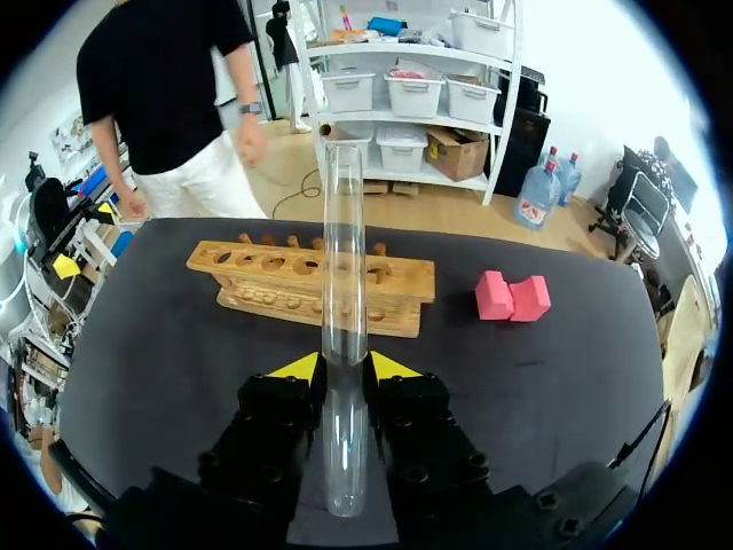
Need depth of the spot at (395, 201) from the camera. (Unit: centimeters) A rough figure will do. approx. 155 cm
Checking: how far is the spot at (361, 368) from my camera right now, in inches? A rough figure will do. approx. 4 in
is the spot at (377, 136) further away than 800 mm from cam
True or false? true
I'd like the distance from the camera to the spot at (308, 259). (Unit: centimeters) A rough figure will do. approx. 20 cm
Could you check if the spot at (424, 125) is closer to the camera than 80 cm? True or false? false
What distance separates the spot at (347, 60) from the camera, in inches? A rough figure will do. approx. 48 in
